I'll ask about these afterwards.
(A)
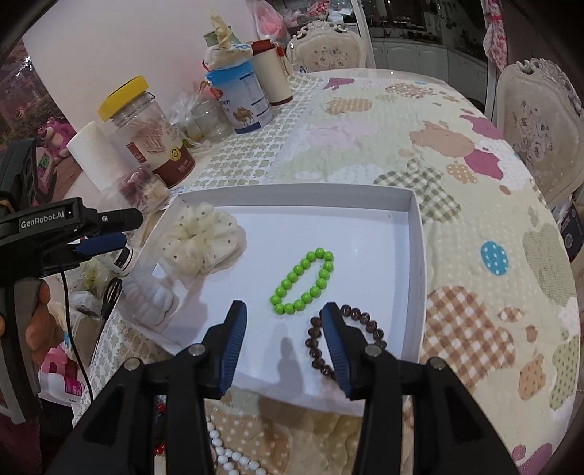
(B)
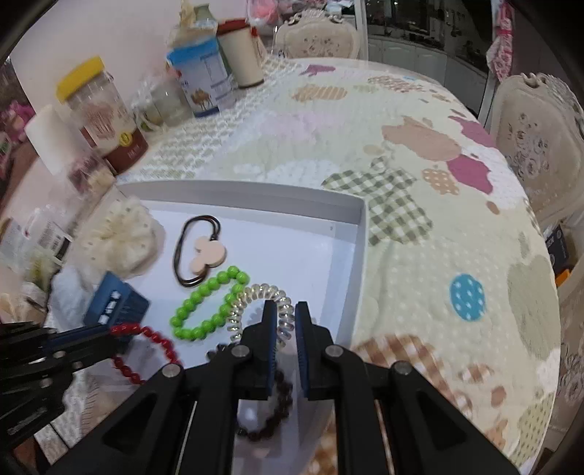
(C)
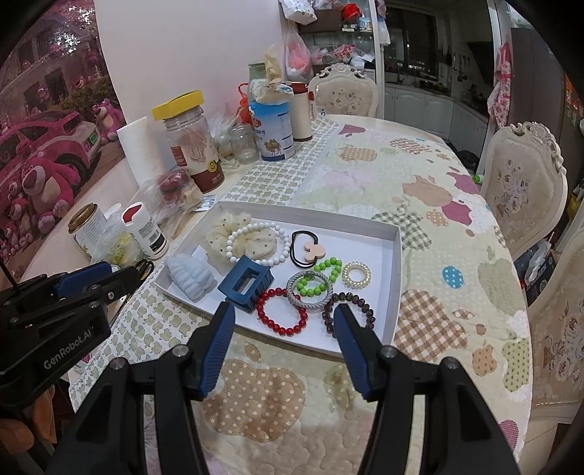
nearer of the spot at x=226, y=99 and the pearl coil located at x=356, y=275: pearl coil located at x=356, y=275
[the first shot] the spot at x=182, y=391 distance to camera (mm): 55
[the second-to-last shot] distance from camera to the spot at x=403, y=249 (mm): 165
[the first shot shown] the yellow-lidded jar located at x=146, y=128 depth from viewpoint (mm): 325
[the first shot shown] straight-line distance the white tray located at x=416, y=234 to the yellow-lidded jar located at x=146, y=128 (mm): 466
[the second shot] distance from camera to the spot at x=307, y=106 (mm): 326
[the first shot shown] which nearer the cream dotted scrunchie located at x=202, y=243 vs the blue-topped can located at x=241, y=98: cream dotted scrunchie
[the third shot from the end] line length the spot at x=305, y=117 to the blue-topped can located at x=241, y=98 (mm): 143
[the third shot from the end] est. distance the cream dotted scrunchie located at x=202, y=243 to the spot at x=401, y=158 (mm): 292
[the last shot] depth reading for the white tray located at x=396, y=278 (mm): 265
